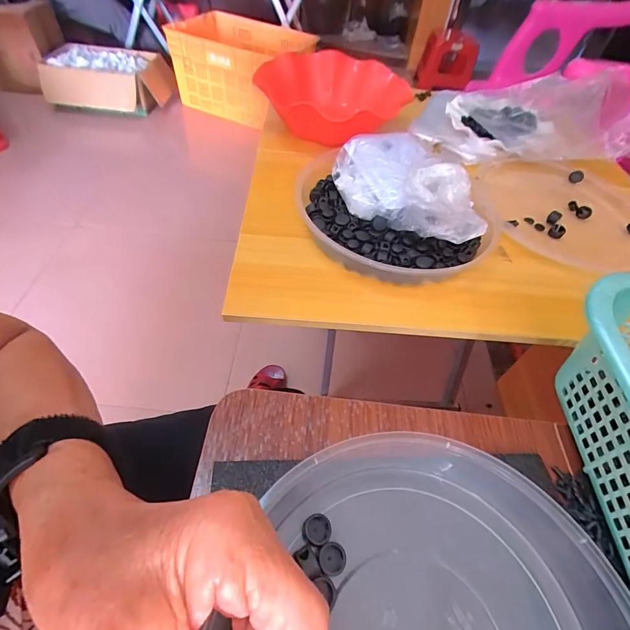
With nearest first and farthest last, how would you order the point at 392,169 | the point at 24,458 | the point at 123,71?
the point at 24,458, the point at 392,169, the point at 123,71

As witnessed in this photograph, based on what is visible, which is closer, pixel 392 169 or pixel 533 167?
pixel 392 169

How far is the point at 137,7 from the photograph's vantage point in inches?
60.05

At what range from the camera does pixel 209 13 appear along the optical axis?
66.79 inches

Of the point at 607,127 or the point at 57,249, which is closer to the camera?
the point at 607,127

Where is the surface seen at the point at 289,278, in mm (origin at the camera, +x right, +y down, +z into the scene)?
(-27, -38, 377)

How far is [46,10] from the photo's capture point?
1.509m

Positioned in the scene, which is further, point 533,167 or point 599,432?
point 533,167

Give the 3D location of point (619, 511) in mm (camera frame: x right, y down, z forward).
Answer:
(204, 131, 240)

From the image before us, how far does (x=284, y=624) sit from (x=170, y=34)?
6.540 ft

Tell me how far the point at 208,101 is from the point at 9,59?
0.770 meters

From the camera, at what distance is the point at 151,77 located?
5.111 ft

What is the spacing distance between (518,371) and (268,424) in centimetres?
79.3

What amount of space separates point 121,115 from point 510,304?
179.0cm

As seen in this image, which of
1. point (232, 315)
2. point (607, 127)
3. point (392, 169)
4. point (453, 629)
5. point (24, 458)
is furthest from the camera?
point (607, 127)

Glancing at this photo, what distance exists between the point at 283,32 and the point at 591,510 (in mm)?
1914

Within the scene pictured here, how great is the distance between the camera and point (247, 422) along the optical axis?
0.278m

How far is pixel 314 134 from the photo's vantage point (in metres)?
0.535

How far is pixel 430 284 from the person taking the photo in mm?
386

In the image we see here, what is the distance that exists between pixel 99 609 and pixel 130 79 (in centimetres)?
185.0

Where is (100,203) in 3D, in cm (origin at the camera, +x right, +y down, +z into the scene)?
(-98.3, -51.1, 164.8)

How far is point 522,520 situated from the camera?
24.1 centimetres

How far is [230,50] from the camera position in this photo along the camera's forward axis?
133.5cm
